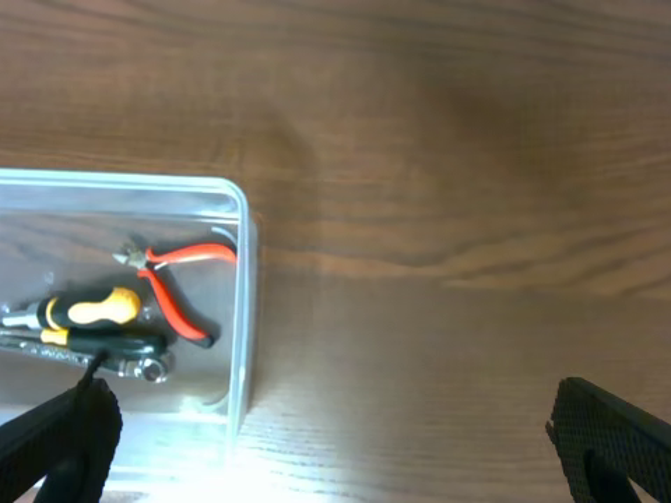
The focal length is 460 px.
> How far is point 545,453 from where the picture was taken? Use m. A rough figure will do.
0.35 m
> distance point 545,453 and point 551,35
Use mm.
340 mm
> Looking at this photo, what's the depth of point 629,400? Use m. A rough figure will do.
0.35 m
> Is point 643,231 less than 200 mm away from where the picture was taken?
no
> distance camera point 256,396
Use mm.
359 mm
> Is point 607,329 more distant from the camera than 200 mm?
yes
